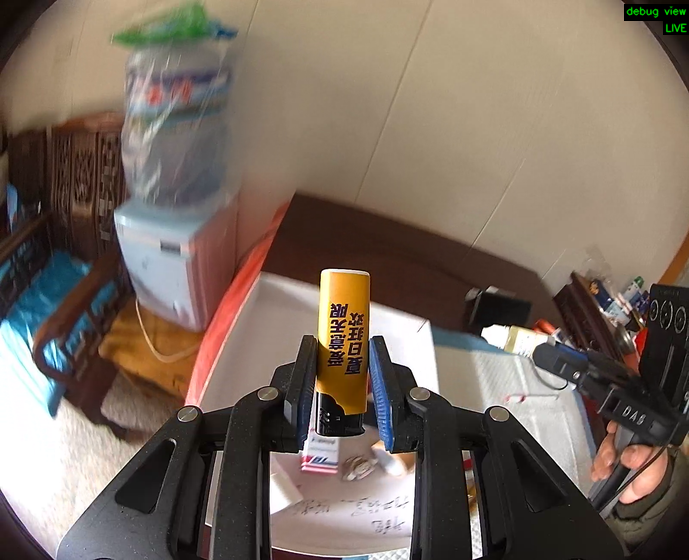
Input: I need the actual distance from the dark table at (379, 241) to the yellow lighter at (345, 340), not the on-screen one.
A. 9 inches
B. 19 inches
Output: B. 19 inches
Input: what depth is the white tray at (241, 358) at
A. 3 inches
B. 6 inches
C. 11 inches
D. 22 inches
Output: C. 11 inches
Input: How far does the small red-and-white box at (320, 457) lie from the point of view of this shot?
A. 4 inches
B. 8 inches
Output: B. 8 inches
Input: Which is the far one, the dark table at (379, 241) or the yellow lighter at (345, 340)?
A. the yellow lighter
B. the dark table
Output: B. the dark table
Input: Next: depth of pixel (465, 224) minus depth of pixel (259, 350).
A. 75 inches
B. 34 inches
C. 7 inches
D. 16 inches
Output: D. 16 inches
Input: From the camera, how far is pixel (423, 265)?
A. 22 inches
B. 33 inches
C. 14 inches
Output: A. 22 inches
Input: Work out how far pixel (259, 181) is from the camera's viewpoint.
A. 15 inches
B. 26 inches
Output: B. 26 inches
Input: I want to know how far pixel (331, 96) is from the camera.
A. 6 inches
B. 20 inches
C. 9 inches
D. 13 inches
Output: B. 20 inches
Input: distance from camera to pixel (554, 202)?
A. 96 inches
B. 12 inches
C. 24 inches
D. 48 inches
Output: C. 24 inches
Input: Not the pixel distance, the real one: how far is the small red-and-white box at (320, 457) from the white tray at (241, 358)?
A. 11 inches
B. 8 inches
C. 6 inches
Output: C. 6 inches
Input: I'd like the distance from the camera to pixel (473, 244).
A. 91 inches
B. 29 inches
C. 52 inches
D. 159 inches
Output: B. 29 inches
